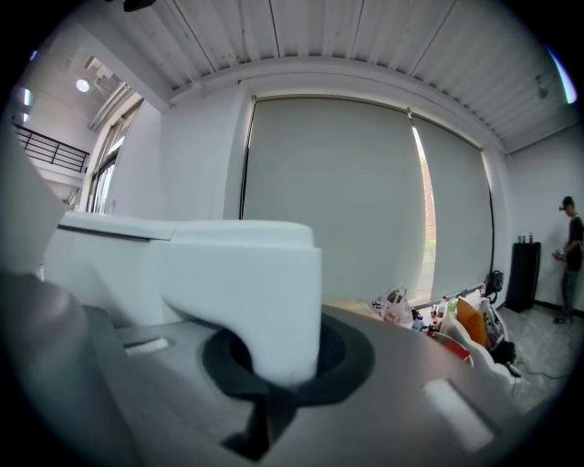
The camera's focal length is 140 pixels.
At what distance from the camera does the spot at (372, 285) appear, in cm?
103.4
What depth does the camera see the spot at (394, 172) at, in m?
1.016
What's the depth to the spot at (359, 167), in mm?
1041
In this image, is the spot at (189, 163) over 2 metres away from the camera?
no
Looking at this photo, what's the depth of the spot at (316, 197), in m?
1.068
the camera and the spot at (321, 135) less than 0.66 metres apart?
no
